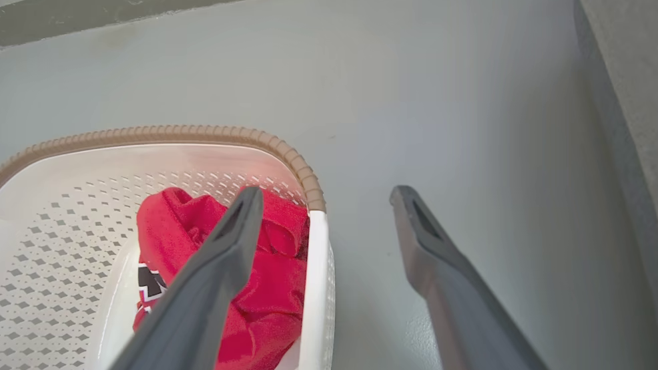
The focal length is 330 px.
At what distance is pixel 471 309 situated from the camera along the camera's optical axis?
7.2 centimetres

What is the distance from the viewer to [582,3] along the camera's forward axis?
29.0 centimetres

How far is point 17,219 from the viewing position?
0.269 m

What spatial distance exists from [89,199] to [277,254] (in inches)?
8.01

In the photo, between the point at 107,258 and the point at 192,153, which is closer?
the point at 192,153

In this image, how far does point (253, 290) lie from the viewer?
8.81 inches

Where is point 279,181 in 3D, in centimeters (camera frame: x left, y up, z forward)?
(3.6, 0.3, 23.8)

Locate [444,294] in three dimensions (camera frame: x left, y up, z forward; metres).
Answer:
(-0.026, -0.025, 0.077)

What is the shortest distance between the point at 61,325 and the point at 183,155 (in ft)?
0.742

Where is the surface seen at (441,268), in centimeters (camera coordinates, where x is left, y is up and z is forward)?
(-2.7, -2.0, 8.1)

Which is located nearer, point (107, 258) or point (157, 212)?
point (157, 212)

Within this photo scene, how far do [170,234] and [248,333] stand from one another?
0.276 feet

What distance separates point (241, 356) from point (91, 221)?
22.4 cm

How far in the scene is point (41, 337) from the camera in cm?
28.8

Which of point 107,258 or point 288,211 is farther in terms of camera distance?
point 107,258

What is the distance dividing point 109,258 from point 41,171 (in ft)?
0.423

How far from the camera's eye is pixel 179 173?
267 mm

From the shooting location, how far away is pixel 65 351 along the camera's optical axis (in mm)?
306

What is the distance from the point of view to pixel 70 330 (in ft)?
1.025

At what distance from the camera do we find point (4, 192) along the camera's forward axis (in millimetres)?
250

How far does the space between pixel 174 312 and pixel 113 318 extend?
0.356m
